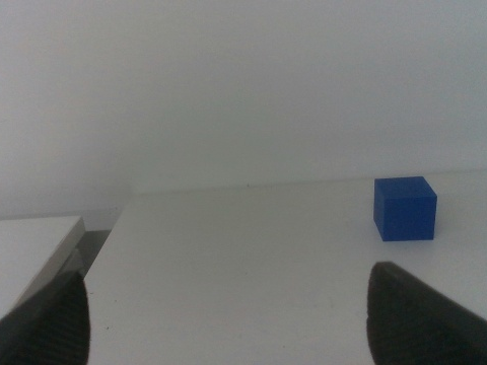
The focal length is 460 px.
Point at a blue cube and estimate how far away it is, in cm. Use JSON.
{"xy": [406, 196], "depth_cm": 46.7}
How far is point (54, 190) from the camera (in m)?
0.677
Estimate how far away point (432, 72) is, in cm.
56.8
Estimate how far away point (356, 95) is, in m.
0.587
